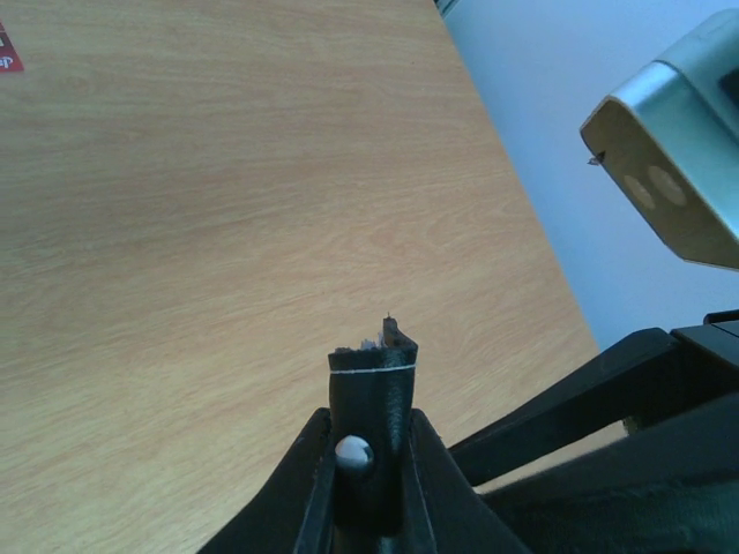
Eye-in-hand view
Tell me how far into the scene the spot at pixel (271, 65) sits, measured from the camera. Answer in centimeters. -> The depth is 45.9 centimeters.
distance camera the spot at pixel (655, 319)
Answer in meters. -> 0.572 meters or so.
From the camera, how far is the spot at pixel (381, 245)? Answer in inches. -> Estimated at 18.0 inches.
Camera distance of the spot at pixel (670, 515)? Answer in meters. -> About 0.065 meters.
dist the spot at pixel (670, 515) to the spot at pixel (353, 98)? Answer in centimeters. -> Around 50.2 centimeters, point to point.
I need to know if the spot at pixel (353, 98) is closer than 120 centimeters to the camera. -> yep
